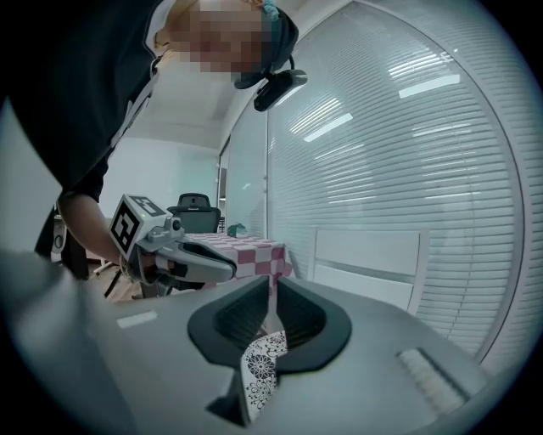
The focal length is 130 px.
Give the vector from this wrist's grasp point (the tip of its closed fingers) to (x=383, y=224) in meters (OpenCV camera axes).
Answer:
(0.355, -0.016, 0.214)

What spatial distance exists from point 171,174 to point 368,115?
10.406ft

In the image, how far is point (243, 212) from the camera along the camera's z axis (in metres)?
1.239

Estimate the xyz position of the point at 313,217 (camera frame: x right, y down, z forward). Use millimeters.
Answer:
(190, 22, 560)

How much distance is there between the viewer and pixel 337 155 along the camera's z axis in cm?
46.0

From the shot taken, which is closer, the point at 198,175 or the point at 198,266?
the point at 198,266

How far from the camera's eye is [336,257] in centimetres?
37.2

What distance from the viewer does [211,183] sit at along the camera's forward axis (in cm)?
272.3

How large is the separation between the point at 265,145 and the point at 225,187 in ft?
7.047

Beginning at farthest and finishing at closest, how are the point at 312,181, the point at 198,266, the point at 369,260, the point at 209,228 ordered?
the point at 209,228 > the point at 312,181 > the point at 369,260 > the point at 198,266

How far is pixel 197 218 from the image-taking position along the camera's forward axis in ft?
3.784

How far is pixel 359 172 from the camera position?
1.276 ft

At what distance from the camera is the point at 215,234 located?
40.57 inches

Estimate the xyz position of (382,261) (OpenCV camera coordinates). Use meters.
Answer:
(0.290, 0.127, 0.259)

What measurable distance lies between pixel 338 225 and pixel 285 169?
45.1cm

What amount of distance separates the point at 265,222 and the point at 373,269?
26.22 inches

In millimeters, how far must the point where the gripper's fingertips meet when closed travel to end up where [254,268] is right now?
514

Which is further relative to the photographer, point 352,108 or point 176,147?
point 176,147

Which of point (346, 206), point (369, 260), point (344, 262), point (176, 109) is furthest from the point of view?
point (176, 109)

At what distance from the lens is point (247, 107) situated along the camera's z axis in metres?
1.425

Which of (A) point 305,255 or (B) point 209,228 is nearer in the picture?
(A) point 305,255

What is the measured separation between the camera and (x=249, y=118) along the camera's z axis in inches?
51.74

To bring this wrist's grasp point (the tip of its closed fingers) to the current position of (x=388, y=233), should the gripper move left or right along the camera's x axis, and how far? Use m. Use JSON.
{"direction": "right", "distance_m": 0.309}

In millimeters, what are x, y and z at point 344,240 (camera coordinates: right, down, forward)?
(225, 87, 359)

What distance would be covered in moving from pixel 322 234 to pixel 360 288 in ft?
0.689

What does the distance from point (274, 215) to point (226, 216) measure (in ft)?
3.814

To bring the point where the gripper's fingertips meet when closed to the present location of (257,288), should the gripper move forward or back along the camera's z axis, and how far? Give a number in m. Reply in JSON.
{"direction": "back", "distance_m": 0.023}
